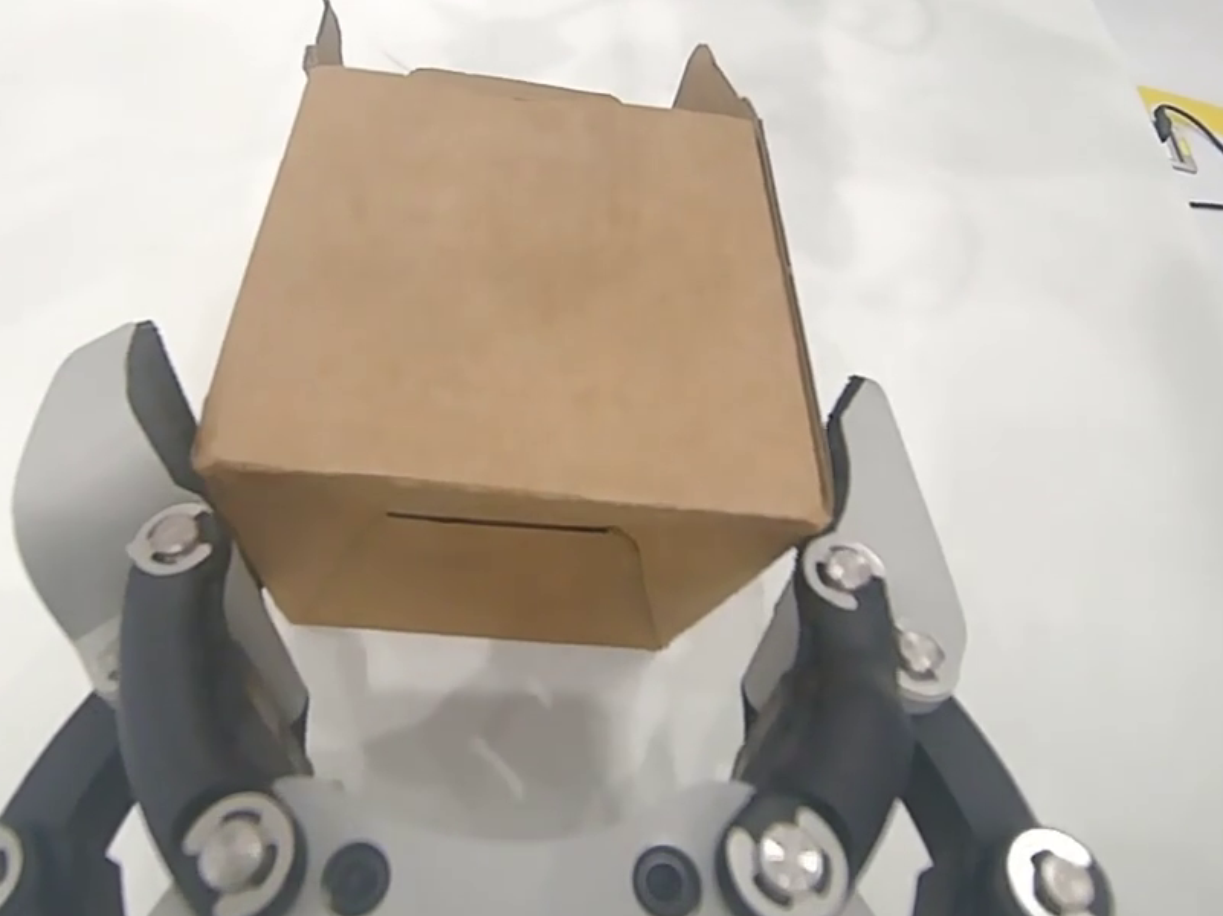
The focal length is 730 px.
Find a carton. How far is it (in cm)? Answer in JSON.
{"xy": [515, 267], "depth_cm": 10.9}
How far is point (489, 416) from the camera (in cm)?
9.6
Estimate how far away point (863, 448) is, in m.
0.106
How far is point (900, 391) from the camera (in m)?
0.205
